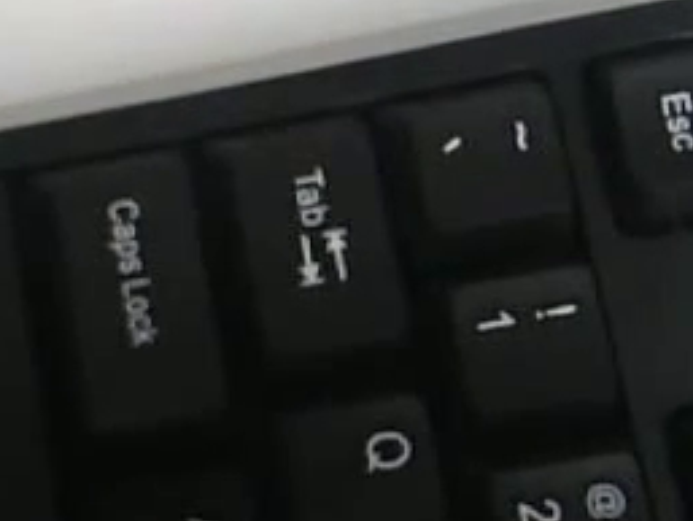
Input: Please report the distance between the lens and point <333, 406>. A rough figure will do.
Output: It's roughly 130 mm from the lens.
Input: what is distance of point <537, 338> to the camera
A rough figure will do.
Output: I'd estimate 133 mm.
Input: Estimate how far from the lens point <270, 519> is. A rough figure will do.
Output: 127 mm, roughly.
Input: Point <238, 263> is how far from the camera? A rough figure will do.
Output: That's 133 mm.
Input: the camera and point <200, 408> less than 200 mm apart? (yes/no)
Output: Yes
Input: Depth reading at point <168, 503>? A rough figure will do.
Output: It's about 127 mm away.
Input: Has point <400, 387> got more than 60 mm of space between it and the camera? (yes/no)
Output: Yes
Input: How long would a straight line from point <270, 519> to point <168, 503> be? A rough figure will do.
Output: I'd say 10 mm.
